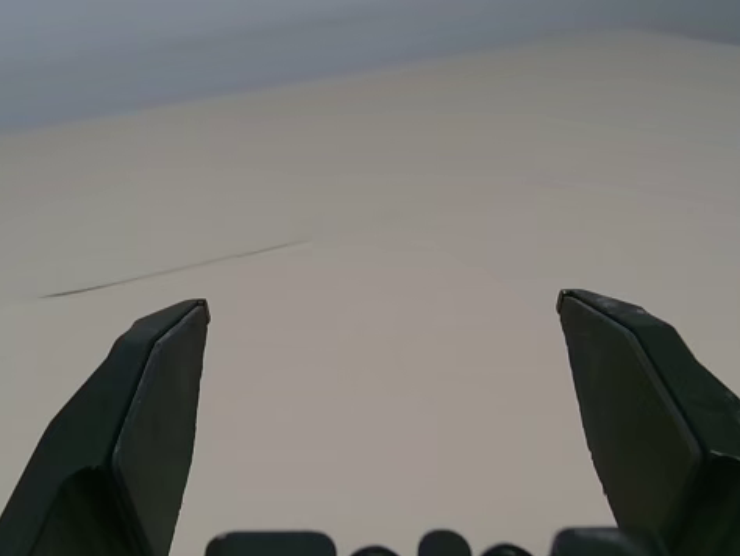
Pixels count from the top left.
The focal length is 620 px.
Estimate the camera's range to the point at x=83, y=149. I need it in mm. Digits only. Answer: 747
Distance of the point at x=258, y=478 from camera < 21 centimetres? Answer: No.
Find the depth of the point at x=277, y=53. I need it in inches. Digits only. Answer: 35.7
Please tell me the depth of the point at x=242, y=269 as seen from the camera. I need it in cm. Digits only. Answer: 44.5
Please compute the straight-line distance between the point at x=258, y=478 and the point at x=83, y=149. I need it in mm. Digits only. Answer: 620
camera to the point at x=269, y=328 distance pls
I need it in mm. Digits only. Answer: 375
